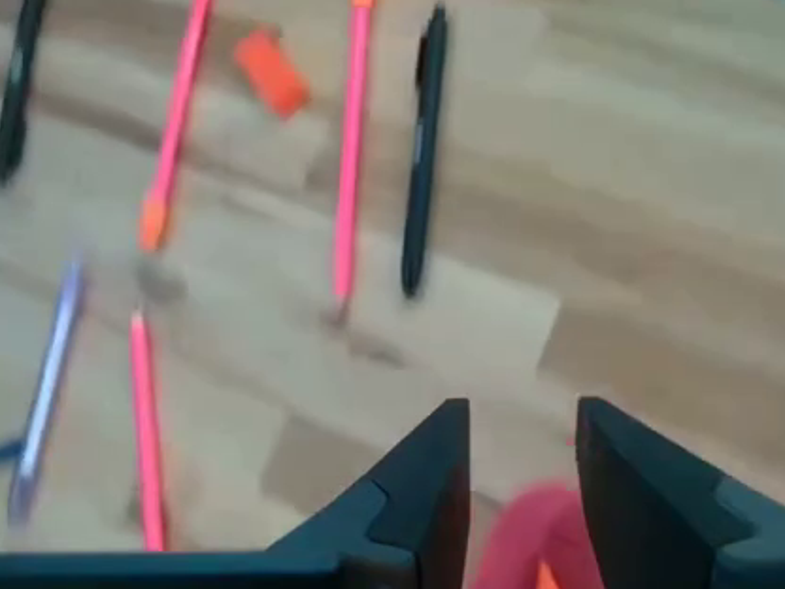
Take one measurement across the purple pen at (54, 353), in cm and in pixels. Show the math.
Actual size ≈ 14.6 cm
Opposite edges: (14, 524), (78, 256)
Size in pixels = sqrt((78 - 14)^2 + (524 - 256)^2) = 276 px
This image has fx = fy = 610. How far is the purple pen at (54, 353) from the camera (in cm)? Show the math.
Distance = focal length * actual size / size in pixels = 610 * 14.6 / 276 = 32.3 cm
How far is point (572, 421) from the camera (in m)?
0.252
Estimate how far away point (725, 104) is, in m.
0.258
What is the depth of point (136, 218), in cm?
33.1
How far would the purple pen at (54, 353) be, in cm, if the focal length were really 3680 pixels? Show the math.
Distance = focal length * actual size / size in pixels = 3680 * 14.6 / 276 = 194.7 cm
